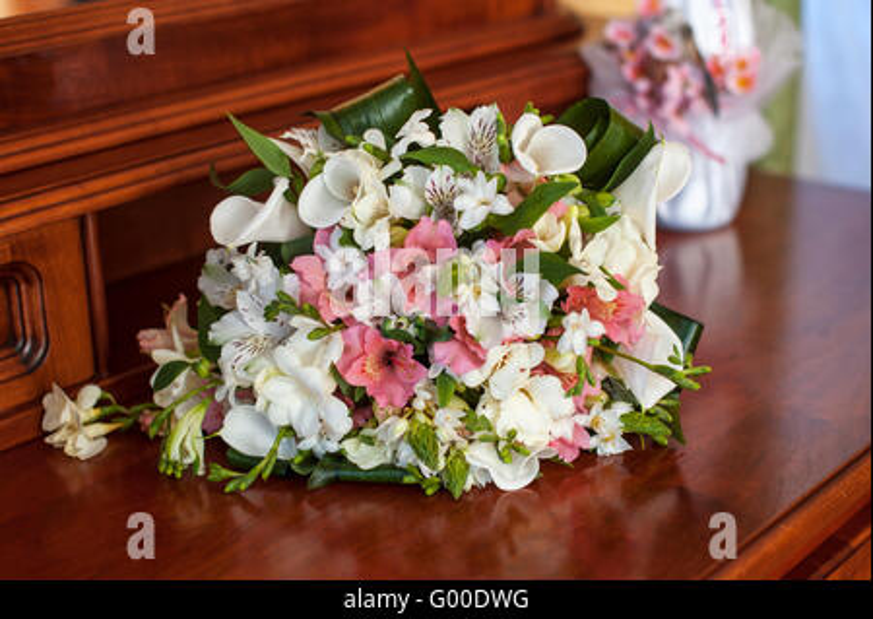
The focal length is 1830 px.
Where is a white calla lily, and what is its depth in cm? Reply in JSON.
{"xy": [654, 185], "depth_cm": 108.9}
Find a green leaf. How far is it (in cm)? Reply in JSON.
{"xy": [383, 107], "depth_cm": 111.7}
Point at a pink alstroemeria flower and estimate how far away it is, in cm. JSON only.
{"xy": [379, 365], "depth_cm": 105.7}
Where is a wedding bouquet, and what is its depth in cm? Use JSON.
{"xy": [421, 303], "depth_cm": 103.2}
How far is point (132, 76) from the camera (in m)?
1.210
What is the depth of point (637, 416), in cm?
111.3
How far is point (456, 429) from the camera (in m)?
1.071
